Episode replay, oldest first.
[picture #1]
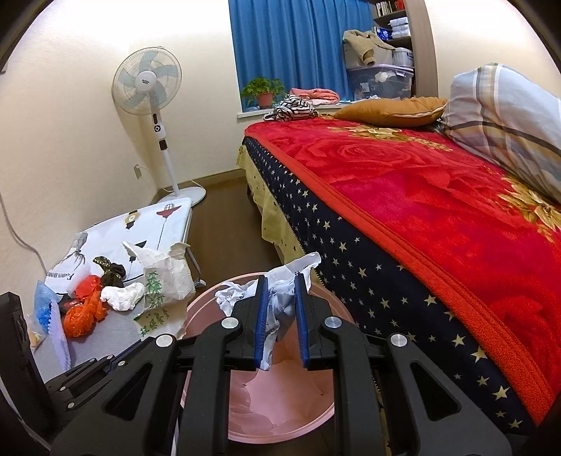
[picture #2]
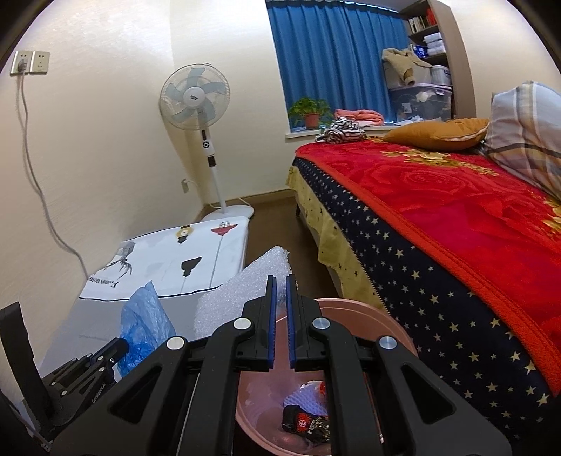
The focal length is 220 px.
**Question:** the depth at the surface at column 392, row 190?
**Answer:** 32.8 centimetres

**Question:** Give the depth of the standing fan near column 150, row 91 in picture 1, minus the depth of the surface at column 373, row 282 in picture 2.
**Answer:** 56.5 centimetres

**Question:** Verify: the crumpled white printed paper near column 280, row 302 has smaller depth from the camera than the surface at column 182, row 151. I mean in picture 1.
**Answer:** yes

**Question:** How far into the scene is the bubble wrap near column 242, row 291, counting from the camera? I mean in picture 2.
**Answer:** 16.3 centimetres

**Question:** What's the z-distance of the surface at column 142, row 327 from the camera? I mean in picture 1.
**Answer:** 14.8 centimetres

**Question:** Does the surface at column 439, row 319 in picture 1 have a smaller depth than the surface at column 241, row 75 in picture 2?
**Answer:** yes

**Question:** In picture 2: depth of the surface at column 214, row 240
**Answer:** 53.8 centimetres

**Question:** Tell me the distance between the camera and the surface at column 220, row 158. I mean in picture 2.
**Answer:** 147.7 centimetres

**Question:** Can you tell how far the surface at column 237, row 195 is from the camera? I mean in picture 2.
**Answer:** 162.7 centimetres

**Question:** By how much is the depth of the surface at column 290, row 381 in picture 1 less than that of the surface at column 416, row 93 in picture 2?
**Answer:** 107.0 centimetres

